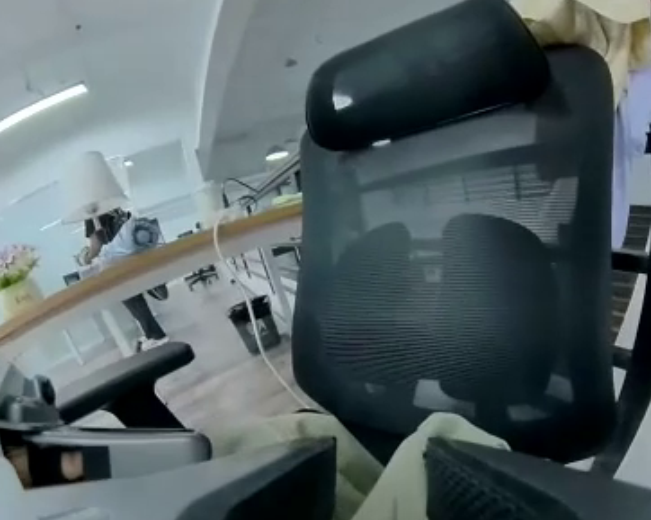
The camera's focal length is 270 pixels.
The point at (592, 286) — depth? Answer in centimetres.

18.9 centimeters

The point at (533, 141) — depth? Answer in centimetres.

26.1 centimeters

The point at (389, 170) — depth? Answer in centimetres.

39.3 centimeters

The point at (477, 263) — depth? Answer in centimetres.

28.5 centimeters

